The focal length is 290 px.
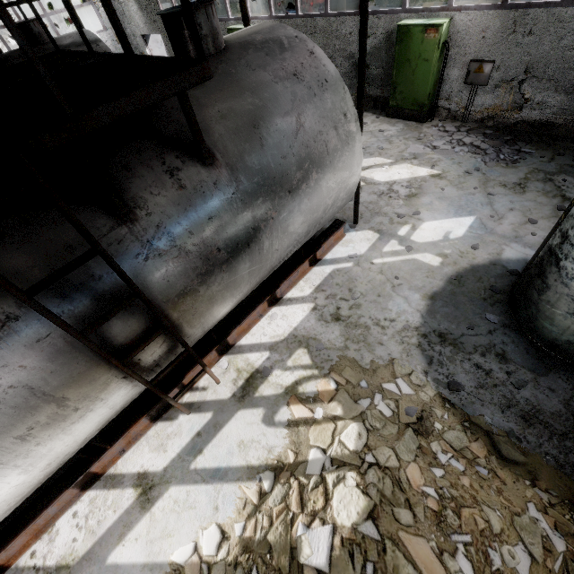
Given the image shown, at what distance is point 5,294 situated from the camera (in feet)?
7.91

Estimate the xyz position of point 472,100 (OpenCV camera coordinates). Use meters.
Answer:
(5.57, -5.62, 8.62)

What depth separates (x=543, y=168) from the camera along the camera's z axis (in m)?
7.08

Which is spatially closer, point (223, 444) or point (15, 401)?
point (15, 401)

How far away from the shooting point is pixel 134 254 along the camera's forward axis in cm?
292

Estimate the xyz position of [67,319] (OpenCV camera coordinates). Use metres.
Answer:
(-2.03, 0.30, 2.65)

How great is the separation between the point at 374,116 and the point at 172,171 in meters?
9.80

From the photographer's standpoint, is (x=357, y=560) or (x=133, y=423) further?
(x=133, y=423)

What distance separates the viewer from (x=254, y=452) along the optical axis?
410 cm

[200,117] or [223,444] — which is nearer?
[200,117]

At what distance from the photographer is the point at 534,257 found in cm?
441

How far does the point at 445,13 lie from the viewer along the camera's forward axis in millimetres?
7789

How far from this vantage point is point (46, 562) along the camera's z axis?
3.67 m

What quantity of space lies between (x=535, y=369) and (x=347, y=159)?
4272 millimetres

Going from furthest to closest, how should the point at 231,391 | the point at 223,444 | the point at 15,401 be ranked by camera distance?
the point at 231,391, the point at 223,444, the point at 15,401

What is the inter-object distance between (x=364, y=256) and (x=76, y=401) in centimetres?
530

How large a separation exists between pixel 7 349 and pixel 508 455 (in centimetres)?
554

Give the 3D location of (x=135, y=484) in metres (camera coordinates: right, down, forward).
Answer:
(-2.14, 2.80, 4.07)

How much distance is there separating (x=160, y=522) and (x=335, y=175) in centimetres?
551

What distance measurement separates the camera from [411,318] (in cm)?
505

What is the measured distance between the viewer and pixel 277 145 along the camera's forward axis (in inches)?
148

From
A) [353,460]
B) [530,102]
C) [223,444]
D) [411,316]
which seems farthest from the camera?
[530,102]

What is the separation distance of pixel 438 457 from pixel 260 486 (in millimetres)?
2299
